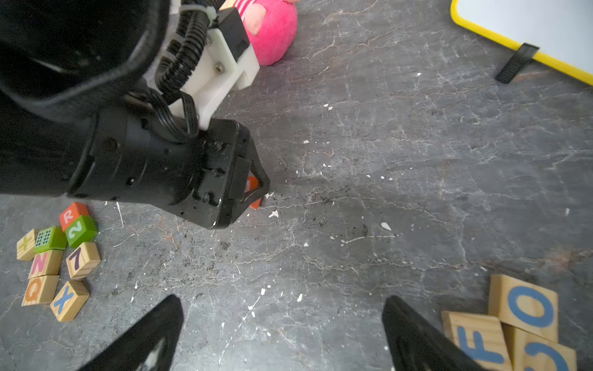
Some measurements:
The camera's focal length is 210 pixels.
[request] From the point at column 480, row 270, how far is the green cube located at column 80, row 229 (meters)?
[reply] 0.440
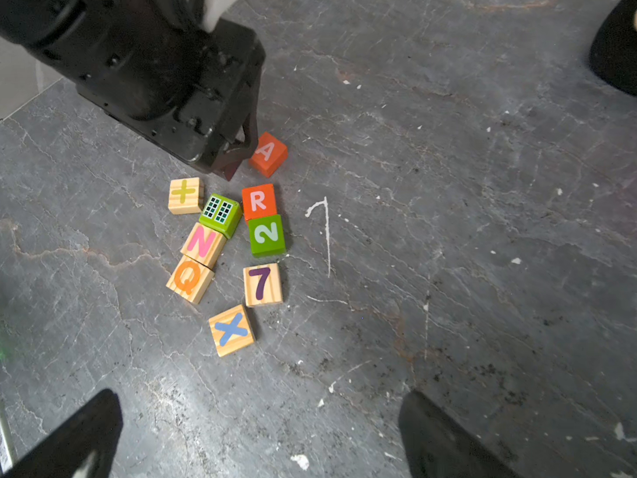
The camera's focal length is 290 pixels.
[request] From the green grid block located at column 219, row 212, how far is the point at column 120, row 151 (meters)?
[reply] 0.153
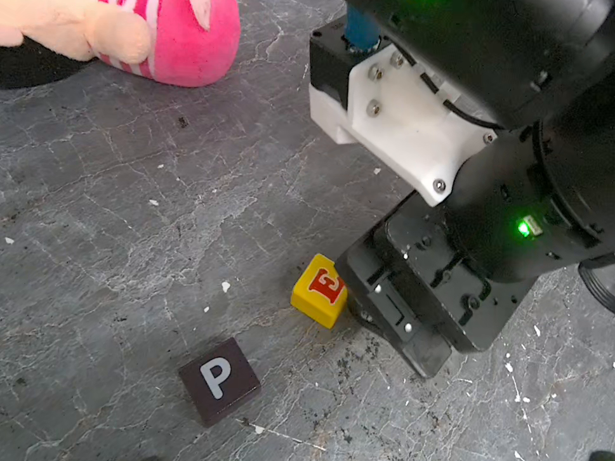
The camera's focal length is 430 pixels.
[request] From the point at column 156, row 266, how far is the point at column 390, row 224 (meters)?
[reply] 0.152
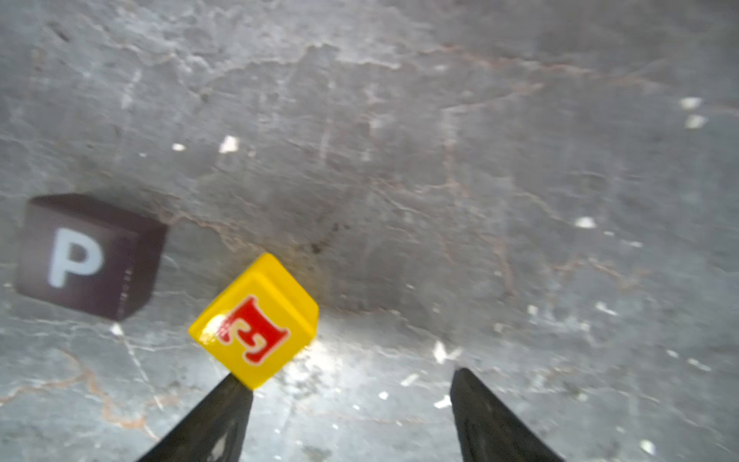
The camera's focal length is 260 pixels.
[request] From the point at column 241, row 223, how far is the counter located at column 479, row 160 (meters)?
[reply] 0.089
